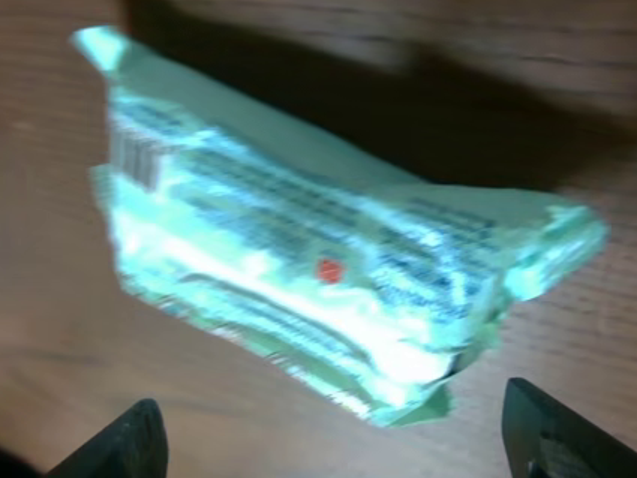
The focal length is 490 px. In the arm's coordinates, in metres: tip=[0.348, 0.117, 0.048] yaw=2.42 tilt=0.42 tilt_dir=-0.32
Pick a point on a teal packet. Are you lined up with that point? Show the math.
Teal packet: at (351, 267)
Going straight down, the gripper lands at: (351, 363)
Gap right in the image ≈ -0.001 m
Gap up in the image ≈ 0.024 m
Image right, in the arm's axes = (cos(yaw), sin(yaw)) = (cos(2.42), sin(2.42)) = (-0.751, 0.661)
Image up, in the arm's axes = (-sin(yaw), cos(yaw)) = (-0.661, -0.751)
Move = gap right × image right + gap up × image up = -0.001 × (-0.751, 0.661) + 0.024 × (-0.661, -0.751) = (-0.015, -0.019) m
New position = tip + move = (0.348, 0.117) + (-0.015, -0.019) = (0.333, 0.098) m
Distance to move = √((-0.015)² + (-0.019)²) = 0.024 m
Lined up (within 0.02 m)? 0.024 ≥ 0.02, so no
